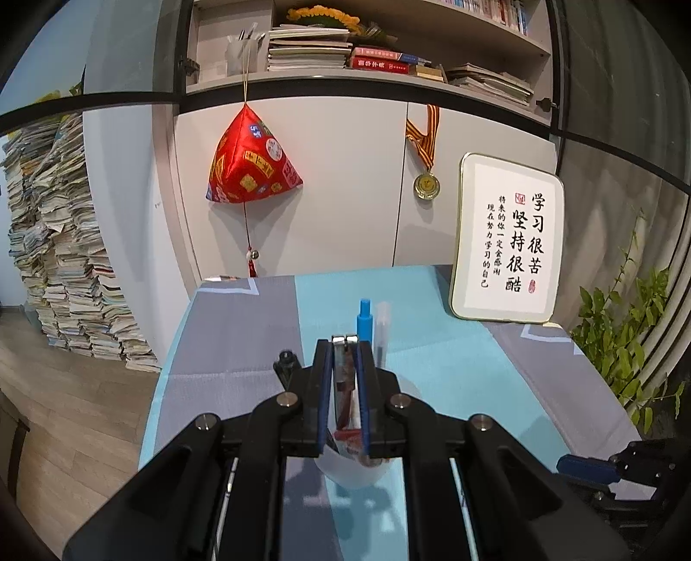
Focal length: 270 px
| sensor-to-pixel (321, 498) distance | 0.16 metres. |
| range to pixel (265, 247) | 0.62 metres. |
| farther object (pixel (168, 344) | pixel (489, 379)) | Pixel (168, 344). |
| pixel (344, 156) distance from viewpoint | 0.53 metres. |
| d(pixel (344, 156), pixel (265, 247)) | 0.28 metres. |
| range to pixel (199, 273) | 0.63 metres. |
